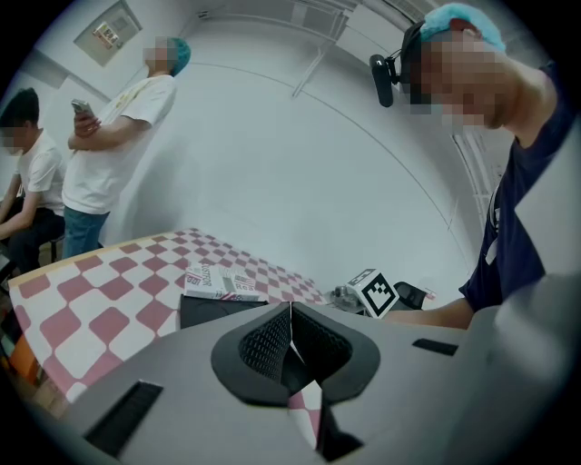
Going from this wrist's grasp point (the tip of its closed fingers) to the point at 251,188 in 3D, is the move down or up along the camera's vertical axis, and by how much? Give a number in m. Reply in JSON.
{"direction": "up", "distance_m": 0.363}

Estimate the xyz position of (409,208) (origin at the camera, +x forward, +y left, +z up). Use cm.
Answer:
(111.1, -120.3, 24.5)

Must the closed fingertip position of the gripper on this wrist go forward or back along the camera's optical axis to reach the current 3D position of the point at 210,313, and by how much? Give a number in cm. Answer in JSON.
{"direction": "forward", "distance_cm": 14.4}

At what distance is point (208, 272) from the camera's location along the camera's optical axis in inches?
17.90

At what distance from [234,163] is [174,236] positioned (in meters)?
0.614

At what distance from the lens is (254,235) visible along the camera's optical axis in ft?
3.147

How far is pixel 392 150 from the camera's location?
1001mm

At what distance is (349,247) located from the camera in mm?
1070

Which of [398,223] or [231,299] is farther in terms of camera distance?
[398,223]

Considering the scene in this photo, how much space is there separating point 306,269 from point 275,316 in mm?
1008

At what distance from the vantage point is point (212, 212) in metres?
0.895

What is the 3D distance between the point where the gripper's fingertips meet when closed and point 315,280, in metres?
1.039

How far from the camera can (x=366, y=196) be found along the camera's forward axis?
102.6 centimetres

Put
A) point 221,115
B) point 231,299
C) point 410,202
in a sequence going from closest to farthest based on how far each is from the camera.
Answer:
1. point 231,299
2. point 221,115
3. point 410,202

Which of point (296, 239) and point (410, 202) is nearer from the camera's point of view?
point (296, 239)

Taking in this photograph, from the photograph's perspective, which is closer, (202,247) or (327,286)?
(202,247)

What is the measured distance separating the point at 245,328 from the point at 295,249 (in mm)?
957

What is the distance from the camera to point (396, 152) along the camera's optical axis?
1009mm

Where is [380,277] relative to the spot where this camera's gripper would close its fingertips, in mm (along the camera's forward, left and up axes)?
(81, -138, -19)

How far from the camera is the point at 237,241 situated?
0.947 metres

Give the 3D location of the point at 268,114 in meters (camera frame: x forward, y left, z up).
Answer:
(0.840, 0.166, 0.892)

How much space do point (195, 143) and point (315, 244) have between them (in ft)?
3.956

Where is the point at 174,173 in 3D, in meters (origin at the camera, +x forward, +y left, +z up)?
(0.809, 0.874, 0.447)

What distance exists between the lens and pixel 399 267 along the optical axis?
1.196 m

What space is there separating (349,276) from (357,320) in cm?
120.1

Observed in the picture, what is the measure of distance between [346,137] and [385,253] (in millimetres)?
1089

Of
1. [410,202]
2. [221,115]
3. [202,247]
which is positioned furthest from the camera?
[410,202]
